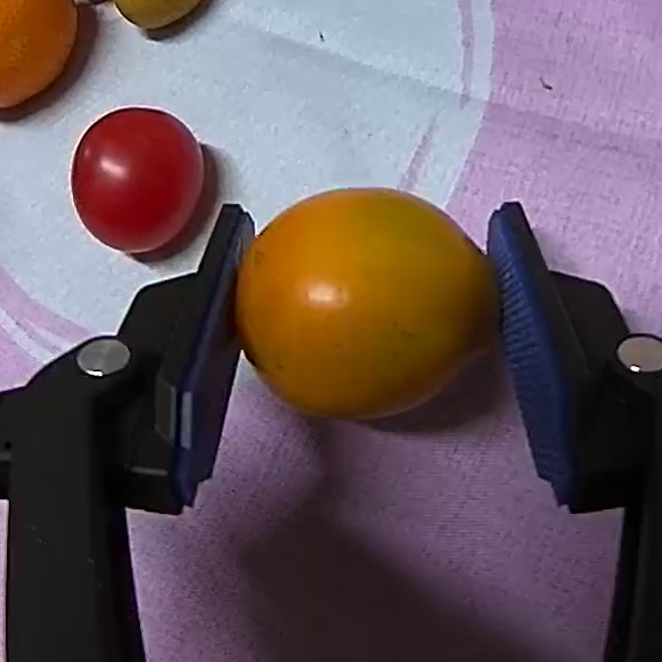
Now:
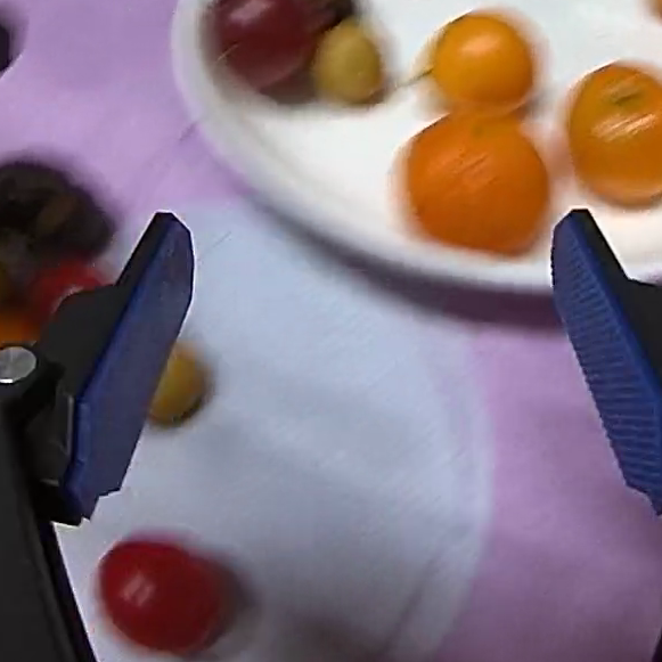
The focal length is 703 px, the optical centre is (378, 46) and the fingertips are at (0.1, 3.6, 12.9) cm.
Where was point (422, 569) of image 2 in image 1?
[418, 139]
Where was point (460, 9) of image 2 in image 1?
out of view
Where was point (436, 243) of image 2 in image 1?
out of view
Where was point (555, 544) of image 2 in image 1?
[556, 113]
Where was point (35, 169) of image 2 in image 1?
out of view
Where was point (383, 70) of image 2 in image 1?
out of view
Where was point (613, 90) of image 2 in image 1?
out of view
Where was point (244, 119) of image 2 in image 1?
out of view
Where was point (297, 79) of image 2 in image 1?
out of view
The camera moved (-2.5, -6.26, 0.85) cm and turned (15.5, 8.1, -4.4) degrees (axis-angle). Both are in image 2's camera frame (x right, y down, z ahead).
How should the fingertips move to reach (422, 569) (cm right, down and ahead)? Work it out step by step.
Same point in image 1: (418, 139)
Lens distortion: too large to triangulate
Estimated depth ≈ 13.0 cm
Right of the camera ≈ 1.0 cm
Down from the camera ≈ 12.2 cm
From the fingertips = (right, down, depth) - fingertips = (1.0, 12.2, 13.0) - (0.1, 3.6, 12.9) = (0.9, 8.6, 0.1) cm
Between the fingers? no
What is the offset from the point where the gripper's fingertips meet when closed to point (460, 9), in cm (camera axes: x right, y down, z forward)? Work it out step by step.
Same point in image 1: out of view, so can't triangulate
Estimated depth ≈ 29.2 cm
Right of the camera = (x - centre x) · depth / focal length = (460 - 378) · 29.2 / 703 = 3.4 cm
Down from the camera = (y - centre y) · depth / focal length = (9 - 46) · 29.2 / 703 = -1.5 cm
From the fingertips = (right, down, depth) - fingertips = (3.4, -1.5, 29.2) - (0.1, 3.6, 12.9) = (3.3, -5.1, 16.3) cm
Between the fingers? no
